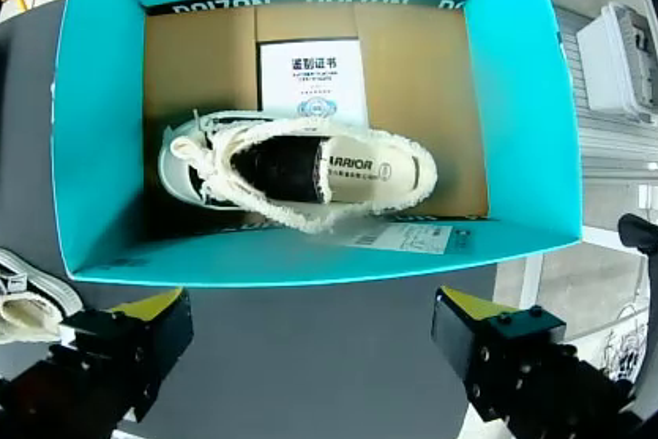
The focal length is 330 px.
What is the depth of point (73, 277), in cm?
19.2
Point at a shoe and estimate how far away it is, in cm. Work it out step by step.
Pixel: (316, 172)
Edge pixels: (285, 224), (309, 118)
Size in the image = √((309 - 285)² + (224 - 118)²) = 109 px
Actual size ≈ 8.1 cm
Depth = focal length × actual size / size in the image = 330 × 8.1 / 109 = 24.5 cm
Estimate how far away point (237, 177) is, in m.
0.27
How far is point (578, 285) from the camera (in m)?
1.11
